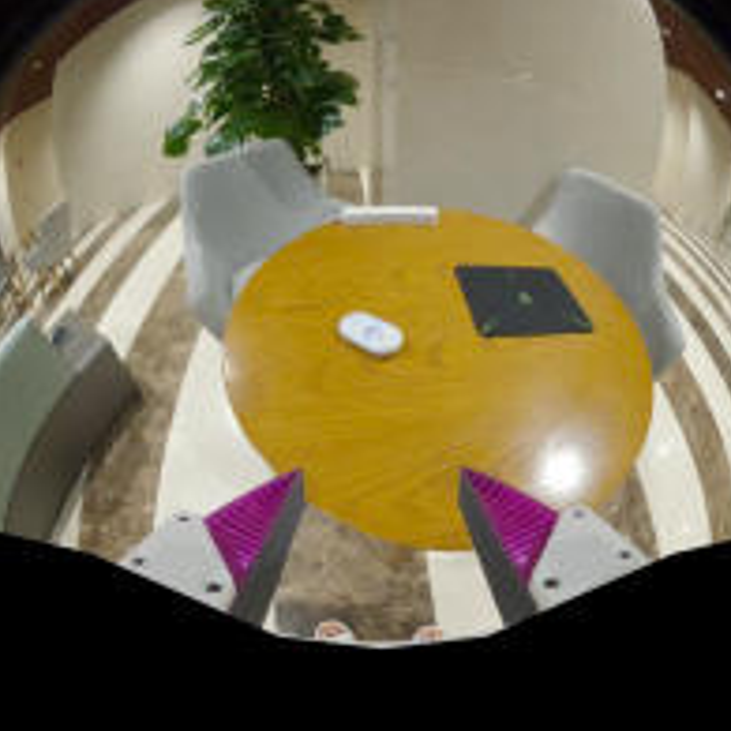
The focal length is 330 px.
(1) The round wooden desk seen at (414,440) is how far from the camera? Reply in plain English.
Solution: It's roughly 40 cm from the lens.
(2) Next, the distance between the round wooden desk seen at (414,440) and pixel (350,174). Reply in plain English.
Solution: I'd say 346 cm.
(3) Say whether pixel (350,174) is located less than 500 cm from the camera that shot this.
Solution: yes
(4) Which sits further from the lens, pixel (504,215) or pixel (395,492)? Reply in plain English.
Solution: Looks like pixel (504,215).
